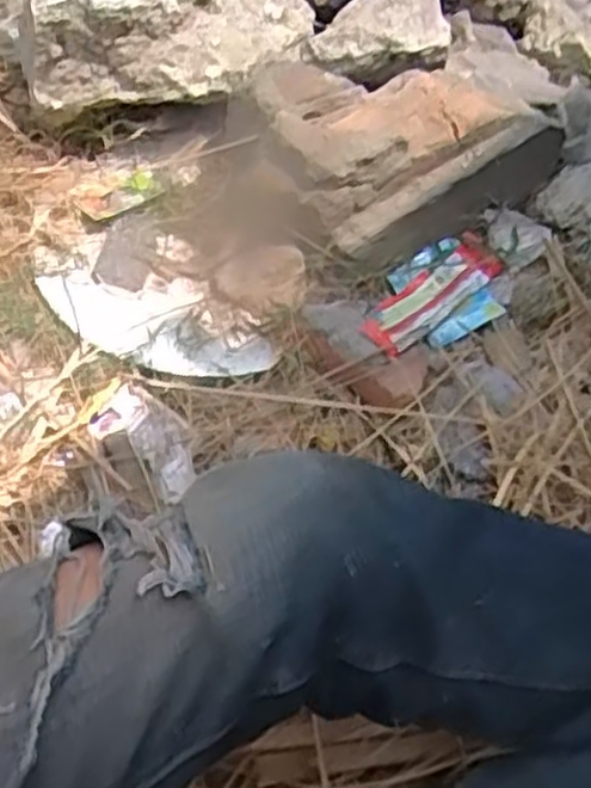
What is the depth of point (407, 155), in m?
0.965
